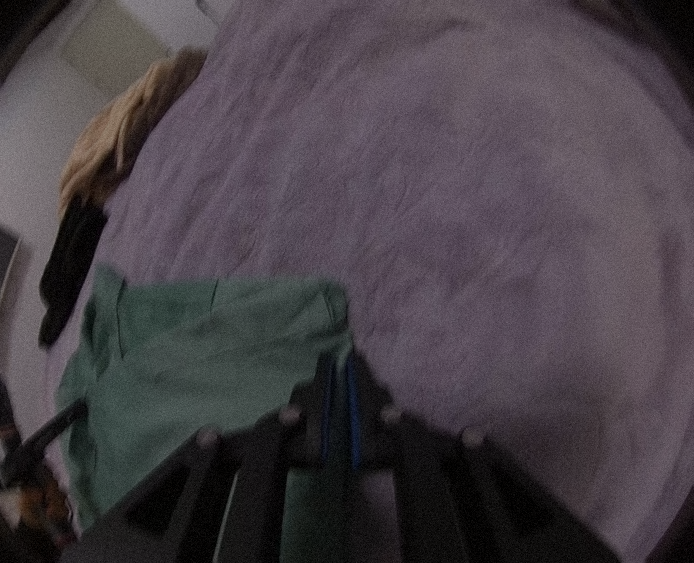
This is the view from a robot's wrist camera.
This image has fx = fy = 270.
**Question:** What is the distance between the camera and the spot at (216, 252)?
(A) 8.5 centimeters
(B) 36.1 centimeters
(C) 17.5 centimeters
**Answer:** (C)

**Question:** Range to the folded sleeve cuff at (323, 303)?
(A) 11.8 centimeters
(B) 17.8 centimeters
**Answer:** (A)

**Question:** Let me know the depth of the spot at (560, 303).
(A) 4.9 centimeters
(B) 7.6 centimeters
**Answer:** (B)

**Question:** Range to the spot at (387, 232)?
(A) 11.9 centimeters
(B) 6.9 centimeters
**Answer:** (A)

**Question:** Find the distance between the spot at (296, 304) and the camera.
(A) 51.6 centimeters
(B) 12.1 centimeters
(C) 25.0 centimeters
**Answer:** (B)

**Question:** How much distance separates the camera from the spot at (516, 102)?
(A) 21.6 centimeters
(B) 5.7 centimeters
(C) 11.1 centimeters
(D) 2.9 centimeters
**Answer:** (C)

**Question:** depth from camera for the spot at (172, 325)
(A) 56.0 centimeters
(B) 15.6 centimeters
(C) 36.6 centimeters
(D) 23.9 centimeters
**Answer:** (B)

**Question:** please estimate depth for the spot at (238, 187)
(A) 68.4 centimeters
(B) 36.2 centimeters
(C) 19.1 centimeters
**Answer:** (C)

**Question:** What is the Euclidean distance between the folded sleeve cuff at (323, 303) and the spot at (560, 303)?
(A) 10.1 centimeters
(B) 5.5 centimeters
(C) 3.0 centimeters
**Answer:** (A)

